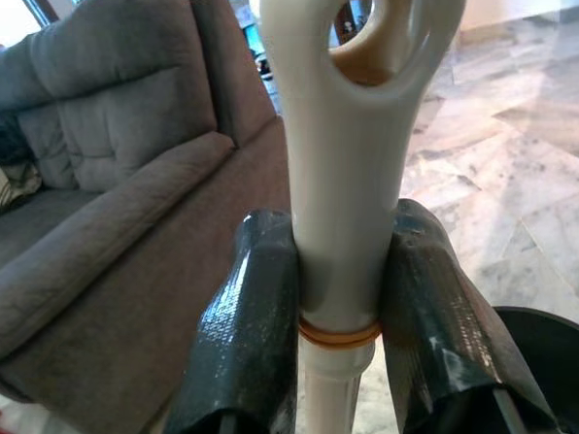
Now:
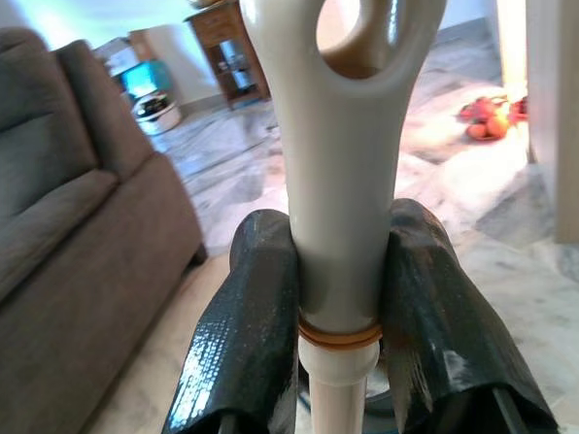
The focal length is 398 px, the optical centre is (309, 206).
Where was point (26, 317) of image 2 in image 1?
[132, 281]
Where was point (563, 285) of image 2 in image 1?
out of view
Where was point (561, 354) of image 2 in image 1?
out of view
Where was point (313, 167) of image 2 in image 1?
moved
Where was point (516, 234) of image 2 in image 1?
out of view
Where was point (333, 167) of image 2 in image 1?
moved
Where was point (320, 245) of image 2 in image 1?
moved
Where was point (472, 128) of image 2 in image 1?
out of view
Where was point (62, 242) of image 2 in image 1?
[174, 207]
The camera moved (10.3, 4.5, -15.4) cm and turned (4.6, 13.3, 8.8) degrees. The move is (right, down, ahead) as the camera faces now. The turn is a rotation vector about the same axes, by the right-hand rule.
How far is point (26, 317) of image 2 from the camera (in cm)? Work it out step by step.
Same point in image 1: (132, 281)
Lens distortion: small
With the camera's turn undone = (132, 281) rotated by (-4.6, -13.3, -8.8) degrees = (20, 367)
Disparity in y = 367 - 317 = 50 px
Pixels from centre = 367 - 206 = 161 px
Depth = (focal length * move down - pixels from centre * move ahead) / disparity = (398 * 4.5 - 161 * (-15.4)) / 50 = (1791 - (-2479.4)) / 50 = 4270.4 / 50 = 85.4 cm
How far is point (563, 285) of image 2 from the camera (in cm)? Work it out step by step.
Same point in image 1: out of view, so can't triangulate
Depth by eye: about 94.5 cm
